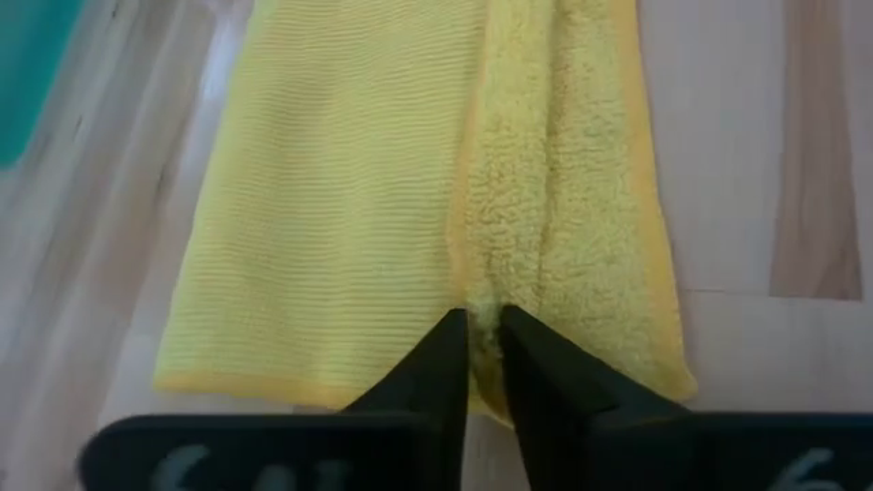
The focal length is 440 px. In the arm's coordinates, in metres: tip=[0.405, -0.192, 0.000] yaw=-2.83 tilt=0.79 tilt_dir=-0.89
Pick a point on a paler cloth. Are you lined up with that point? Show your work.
Paler cloth: at (428, 186)
Spot straight below the gripper: (484, 329)
Gap right in the image ≈ -0.016 m
Gap up in the image ≈ 0.043 m
Image right, in the arm's axes = (cos(yaw), sin(yaw)) = (cos(-2.83), sin(-2.83)) = (-0.952, -0.307)
Image up, in the arm's axes = (-sin(yaw), cos(yaw)) = (0.307, -0.952)
Move = gap right * image right + gap up * image up = -0.016 * (-0.952, -0.307) + 0.043 * (0.307, -0.952) = (0.028, -0.036) m
Target = tip + move = (0.405, -0.192) + (0.028, -0.036) = (0.433, -0.228) m
Distance to move = sqrt(0.028^2 + (-0.036)^2) = 0.046 m
Lined up (within 0.02 m)? 0.046 >= 0.02, so no
